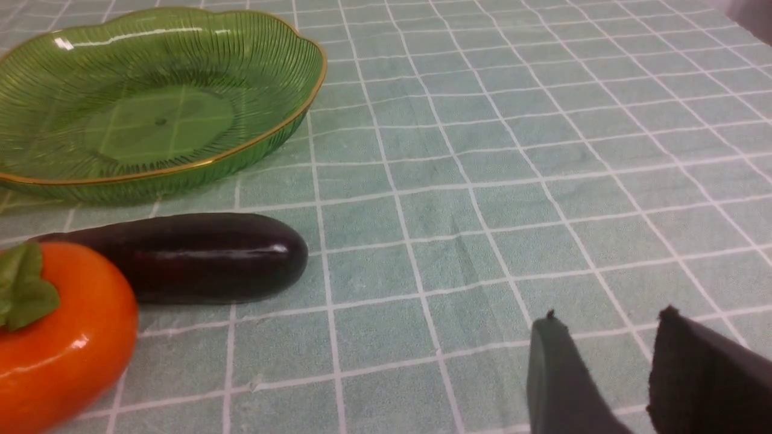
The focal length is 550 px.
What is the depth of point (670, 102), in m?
0.434
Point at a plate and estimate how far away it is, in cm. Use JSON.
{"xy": [181, 181], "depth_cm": 32.2}
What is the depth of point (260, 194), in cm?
34.7
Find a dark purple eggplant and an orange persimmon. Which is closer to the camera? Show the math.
Dark purple eggplant: at (199, 256), depth ≈ 26.0 cm
Orange persimmon: at (66, 337), depth ≈ 20.6 cm
Depths: 20.6 < 26.0
Answer: orange persimmon
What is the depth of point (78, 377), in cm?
20.7
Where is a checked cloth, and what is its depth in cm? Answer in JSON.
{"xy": [458, 181], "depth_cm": 36.0}
